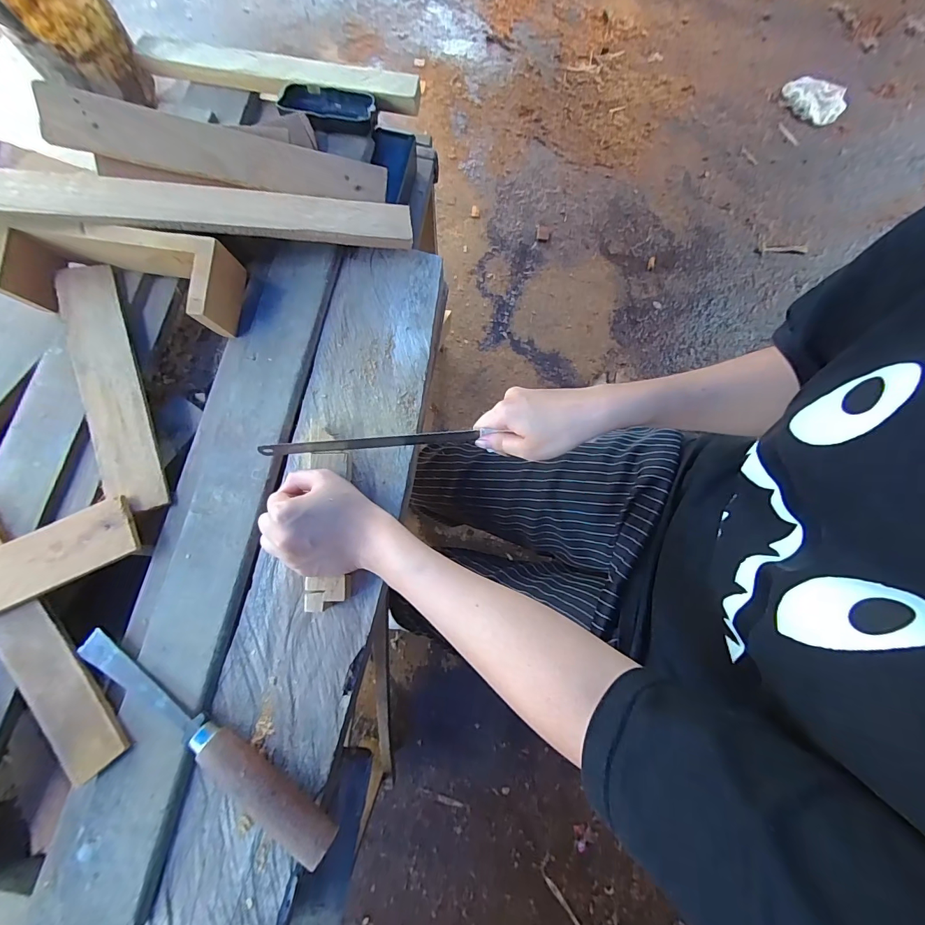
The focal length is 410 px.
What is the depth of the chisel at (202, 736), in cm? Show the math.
Edges: (90, 634), (327, 851)
True span ≈ 26.4 cm
Span in the image = √((327 - 90)² + (851 - 634)²) = 321 px
Depth = focal length × true span / span in the image = 410 × 26.4 / 321 = 33.7 cm
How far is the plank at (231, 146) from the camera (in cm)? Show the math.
Edges: (38, 111), (385, 194)
True span ≈ 37.4 cm
Span in the image = √((385 - 38)² + (194 - 111)²) = 357 px
Depth = focal length × true span / span in the image = 410 × 37.4 / 357 = 43.0 cm
